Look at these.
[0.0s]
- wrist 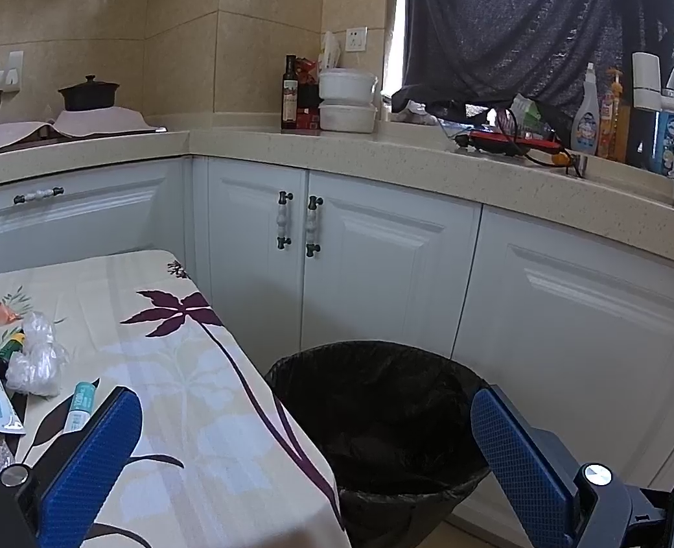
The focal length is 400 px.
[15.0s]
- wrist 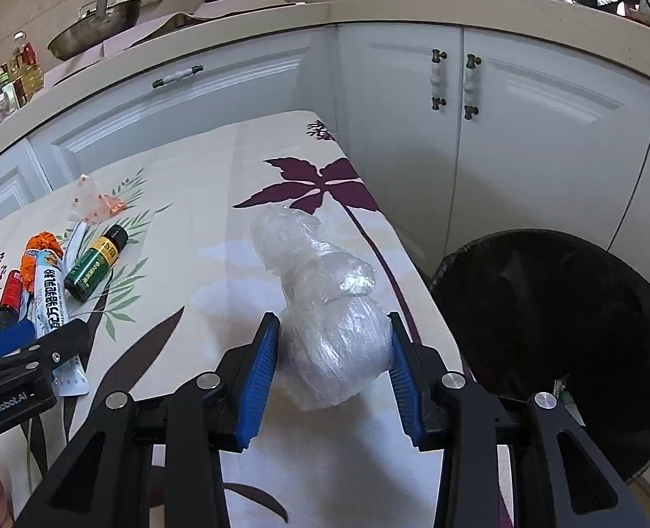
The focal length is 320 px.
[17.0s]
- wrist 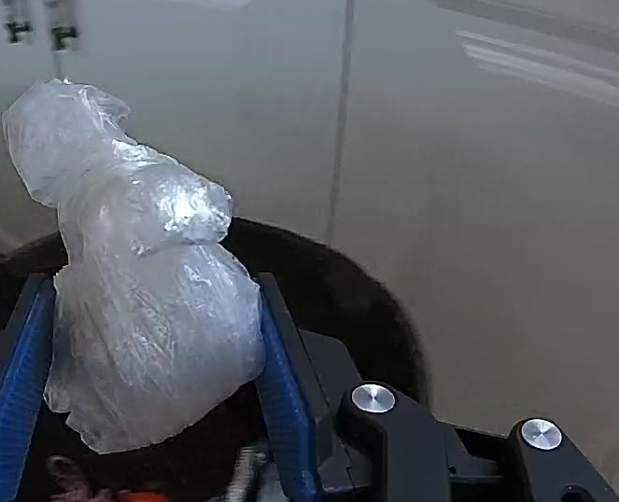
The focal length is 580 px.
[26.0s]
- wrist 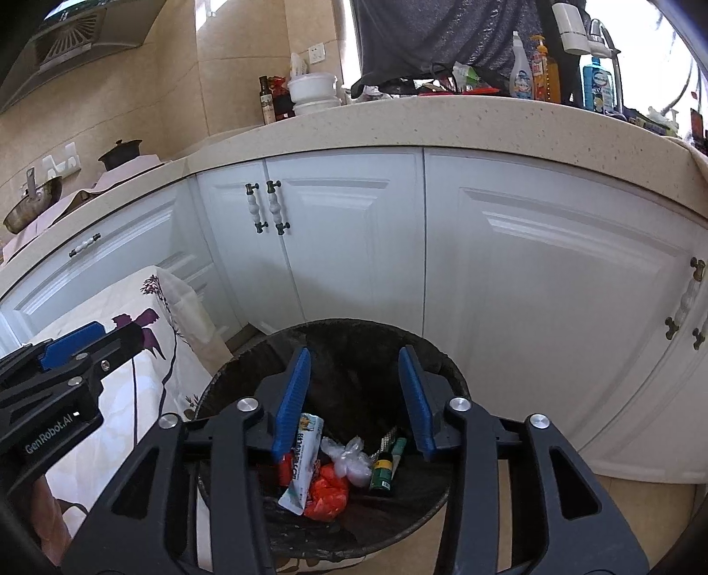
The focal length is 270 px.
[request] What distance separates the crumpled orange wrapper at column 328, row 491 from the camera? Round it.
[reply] About 26 cm
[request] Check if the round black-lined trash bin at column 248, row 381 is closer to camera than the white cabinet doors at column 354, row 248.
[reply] Yes
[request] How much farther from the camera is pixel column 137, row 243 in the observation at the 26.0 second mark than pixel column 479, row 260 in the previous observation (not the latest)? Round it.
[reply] 14 cm
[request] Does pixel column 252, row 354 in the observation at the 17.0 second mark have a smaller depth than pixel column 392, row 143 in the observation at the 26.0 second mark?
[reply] Yes
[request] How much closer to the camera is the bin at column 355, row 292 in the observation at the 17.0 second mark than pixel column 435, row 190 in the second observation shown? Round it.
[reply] 32 cm
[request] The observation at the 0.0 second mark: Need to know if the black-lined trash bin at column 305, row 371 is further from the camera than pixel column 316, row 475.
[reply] Yes
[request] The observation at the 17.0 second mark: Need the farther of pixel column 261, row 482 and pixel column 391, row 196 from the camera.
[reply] Pixel column 391, row 196
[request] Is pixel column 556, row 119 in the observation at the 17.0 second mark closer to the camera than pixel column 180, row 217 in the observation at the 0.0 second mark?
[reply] Yes
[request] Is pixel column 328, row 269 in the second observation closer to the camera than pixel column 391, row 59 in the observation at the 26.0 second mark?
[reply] Yes
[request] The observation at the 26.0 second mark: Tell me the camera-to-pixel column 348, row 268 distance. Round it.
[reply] About 52 cm
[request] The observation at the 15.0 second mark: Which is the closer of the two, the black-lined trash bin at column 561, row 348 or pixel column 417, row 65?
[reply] The black-lined trash bin at column 561, row 348
